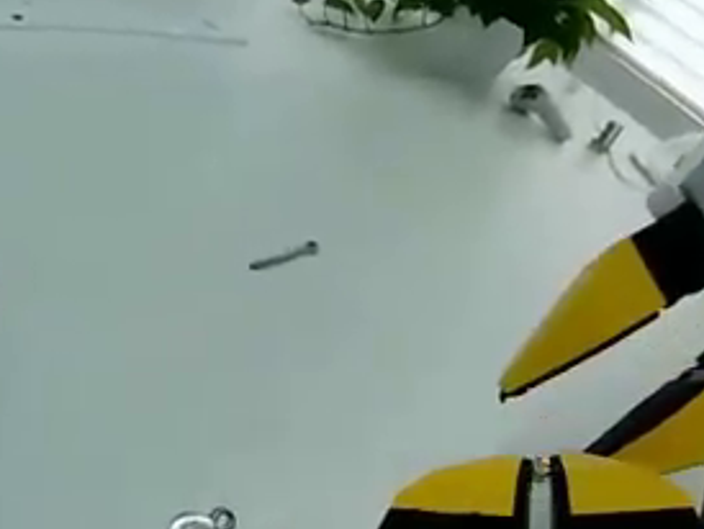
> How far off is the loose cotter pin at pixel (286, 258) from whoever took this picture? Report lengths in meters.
0.310 m.
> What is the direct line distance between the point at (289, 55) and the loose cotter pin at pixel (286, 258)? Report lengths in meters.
0.328 m.
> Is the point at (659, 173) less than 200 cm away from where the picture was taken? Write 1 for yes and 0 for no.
1
